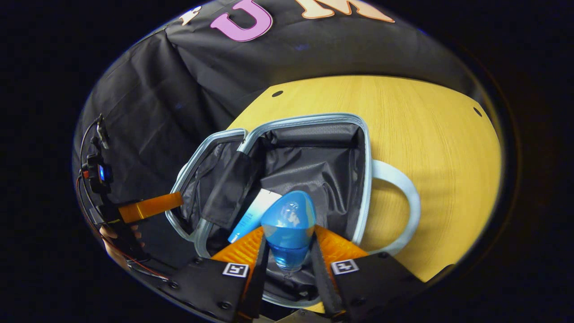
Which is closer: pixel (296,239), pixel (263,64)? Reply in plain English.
The nearer one is pixel (296,239).
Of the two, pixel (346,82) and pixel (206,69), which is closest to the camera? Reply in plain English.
Pixel (346,82) is closest.
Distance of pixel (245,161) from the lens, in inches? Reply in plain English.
It's roughly 10.6 inches from the lens.
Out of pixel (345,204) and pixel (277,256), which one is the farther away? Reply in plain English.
That would be pixel (345,204).
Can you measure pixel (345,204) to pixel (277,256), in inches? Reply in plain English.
Roughly 5.5 inches in a straight line.
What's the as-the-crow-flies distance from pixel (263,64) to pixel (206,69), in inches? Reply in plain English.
~14.6 inches
